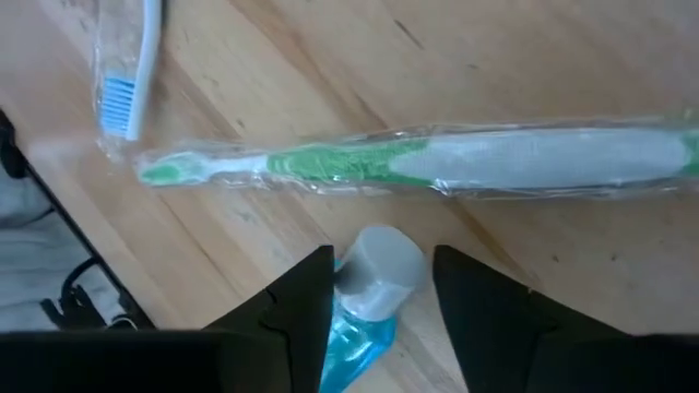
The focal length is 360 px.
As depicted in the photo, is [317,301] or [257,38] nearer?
[317,301]

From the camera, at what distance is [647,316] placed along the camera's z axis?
0.297ft

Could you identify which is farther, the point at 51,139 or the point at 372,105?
the point at 51,139

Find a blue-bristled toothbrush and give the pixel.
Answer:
(119, 104)

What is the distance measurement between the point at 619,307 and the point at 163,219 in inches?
7.23

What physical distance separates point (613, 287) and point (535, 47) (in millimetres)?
65

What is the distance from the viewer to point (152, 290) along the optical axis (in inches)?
7.98

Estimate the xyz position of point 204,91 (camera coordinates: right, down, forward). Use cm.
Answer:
(-5.6, -4.1, 13.4)

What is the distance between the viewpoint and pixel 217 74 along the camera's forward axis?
129mm

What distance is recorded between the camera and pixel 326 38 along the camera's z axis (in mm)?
105

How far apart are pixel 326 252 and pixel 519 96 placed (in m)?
0.064

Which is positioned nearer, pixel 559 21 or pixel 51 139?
pixel 559 21

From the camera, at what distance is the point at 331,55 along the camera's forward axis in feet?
0.349

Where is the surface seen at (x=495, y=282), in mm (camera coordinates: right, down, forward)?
(32, 19, 78)

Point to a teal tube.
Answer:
(366, 296)

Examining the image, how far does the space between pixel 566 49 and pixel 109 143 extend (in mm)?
192

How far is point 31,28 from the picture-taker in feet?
0.551

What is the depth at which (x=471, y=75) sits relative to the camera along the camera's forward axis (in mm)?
91

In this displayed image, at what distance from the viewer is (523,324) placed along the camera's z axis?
6.2 cm
